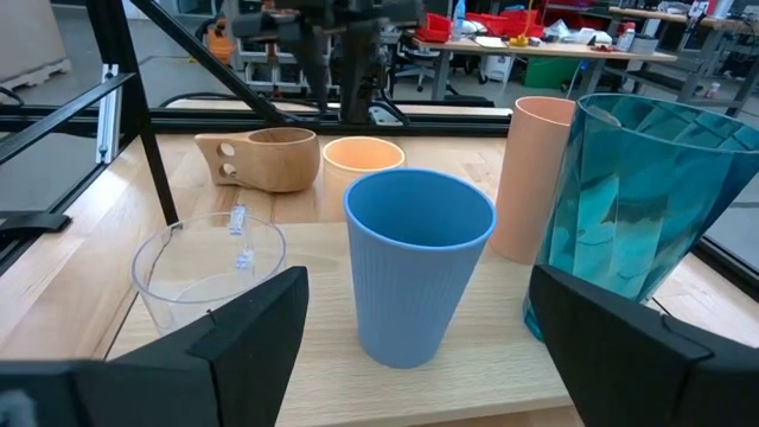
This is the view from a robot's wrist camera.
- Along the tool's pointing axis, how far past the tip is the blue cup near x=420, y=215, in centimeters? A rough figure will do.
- 14cm
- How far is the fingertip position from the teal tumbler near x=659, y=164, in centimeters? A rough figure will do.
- 14cm
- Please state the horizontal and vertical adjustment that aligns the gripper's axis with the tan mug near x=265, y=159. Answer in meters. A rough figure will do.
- left 0.15m, down 0.04m
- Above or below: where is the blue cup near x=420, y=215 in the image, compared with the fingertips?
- above
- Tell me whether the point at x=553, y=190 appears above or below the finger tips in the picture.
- above
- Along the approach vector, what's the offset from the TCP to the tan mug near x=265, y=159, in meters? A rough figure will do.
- 0.36m
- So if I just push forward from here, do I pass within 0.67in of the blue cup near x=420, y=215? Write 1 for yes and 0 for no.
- 0
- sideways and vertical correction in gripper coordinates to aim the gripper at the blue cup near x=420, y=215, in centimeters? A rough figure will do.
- right 1cm, down 3cm
